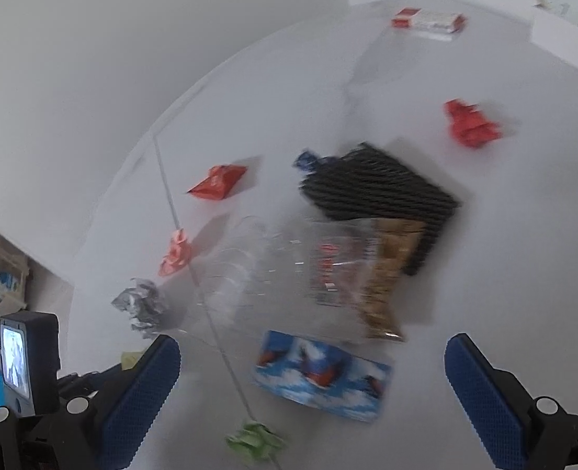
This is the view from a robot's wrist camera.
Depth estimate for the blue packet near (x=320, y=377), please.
8.4 inches from the camera.
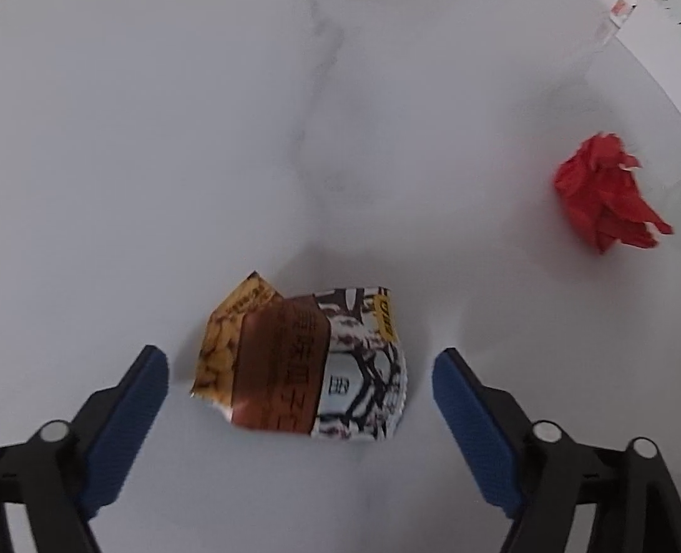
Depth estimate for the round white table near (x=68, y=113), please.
5.6 inches from the camera.
